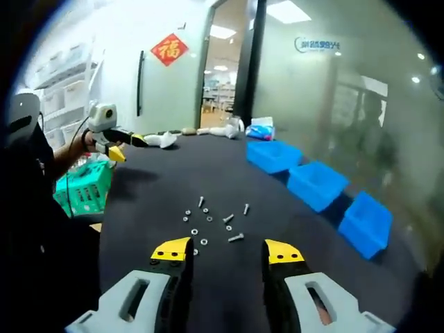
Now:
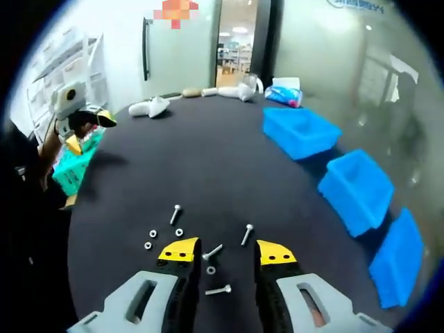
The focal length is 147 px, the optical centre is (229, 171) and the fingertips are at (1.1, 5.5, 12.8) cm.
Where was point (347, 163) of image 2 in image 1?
[308, 170]
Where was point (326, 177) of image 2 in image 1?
[290, 179]
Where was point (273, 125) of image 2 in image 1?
[253, 153]
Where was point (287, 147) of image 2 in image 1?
[264, 166]
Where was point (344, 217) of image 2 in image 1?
[308, 201]
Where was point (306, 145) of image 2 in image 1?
[277, 163]
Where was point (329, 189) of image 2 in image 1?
[294, 186]
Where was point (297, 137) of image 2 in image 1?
[271, 159]
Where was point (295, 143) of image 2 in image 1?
[270, 163]
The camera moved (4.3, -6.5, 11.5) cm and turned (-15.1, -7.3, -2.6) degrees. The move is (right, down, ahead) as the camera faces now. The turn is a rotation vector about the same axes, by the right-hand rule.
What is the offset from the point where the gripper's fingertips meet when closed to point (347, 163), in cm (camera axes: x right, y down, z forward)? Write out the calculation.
In image 1: (308, 170)
Lens distortion: too large to triangulate
Depth ≈ 20.4 cm
Right of the camera ≈ 21.6 cm
Down from the camera ≈ -1.4 cm
Offset = (right, down, depth) − fingertips = (21.6, -1.4, 20.4) − (1.1, 5.5, 12.8) = (20.5, -6.9, 7.6) cm
Is that point where the fingertips would close? no
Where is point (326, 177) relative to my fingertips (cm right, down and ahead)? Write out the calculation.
In image 1: (290, 179)
Lens distortion: significant, but it mostly cancels in the depth
With the camera's turn undone = (290, 179) rotated by (15.1, 7.3, 2.6) degrees = (315, 142)
Parallax in y = 142 − 177 = -35 px
Pixels from centre = 142 − 171 = -29 px
Depth = (focal length × move down − pixels from centre × move ahead) / parallax = (147 × (-6.5) − (-29) × 11.5) / (-35) = (-955.5 − (-333.5)) / (-35) = -622 / (-35) = 17.8 cm
Right of the camera ≈ 13.9 cm
Down from the camera ≈ 1.0 cm
Offset = (right, down, depth) − fingertips = (13.9, 1.0, 17.8) − (1.1, 5.5, 12.8) = (12.8, -4.5, 5.0) cm
Is that point where the fingertips would close? no
